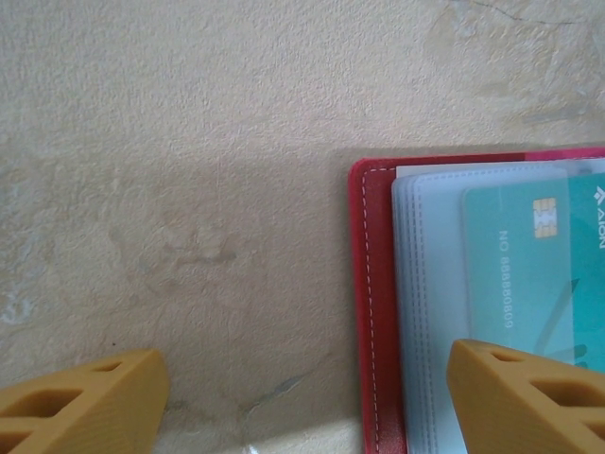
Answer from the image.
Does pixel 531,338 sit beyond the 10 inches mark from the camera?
no
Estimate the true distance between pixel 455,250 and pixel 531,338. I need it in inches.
Around 1.5 inches.
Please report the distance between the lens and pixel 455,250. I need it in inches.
3.8 inches.
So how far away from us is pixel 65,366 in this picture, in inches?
Close to 3.5 inches.
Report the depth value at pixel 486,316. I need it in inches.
Depth: 4.0 inches.
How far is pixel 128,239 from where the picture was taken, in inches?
That's 3.6 inches.
